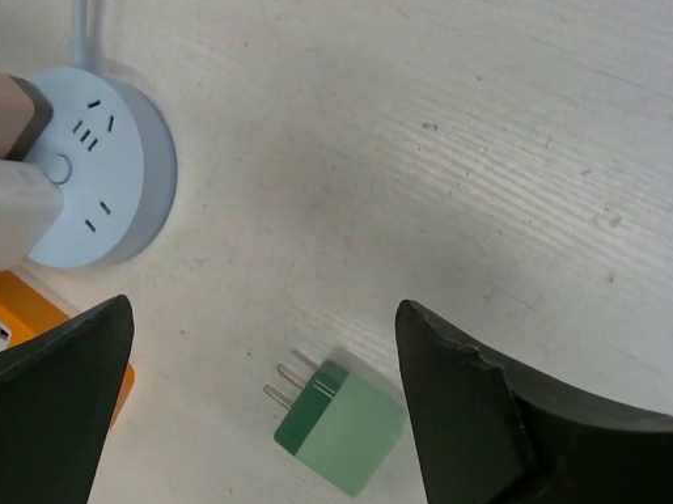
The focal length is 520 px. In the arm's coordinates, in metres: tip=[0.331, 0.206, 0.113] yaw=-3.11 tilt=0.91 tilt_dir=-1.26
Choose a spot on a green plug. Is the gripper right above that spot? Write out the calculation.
Green plug: at (343, 423)
Where the gripper would land: (340, 284)
Gap right in the image: about 0.008 m
Gap up in the image: about -0.056 m
Image right, in the arm's axes = (cos(yaw), sin(yaw)) = (cos(-3.11), sin(-3.11)) = (-1.000, -0.032)
Image up, in the arm's axes = (-sin(yaw), cos(yaw)) = (0.032, -1.000)
Move = gap right * image right + gap up * image up = 0.008 * (-1.000, -0.032) + (-0.056) * (0.032, -1.000) = (-0.010, 0.056) m
Target = tip + move = (0.331, 0.206) + (-0.010, 0.056) = (0.321, 0.262) m
Length of the move = sqrt((-0.010)^2 + 0.056^2) = 0.057 m
Lined up (within 0.02 m)? 0.057 >= 0.02, so no
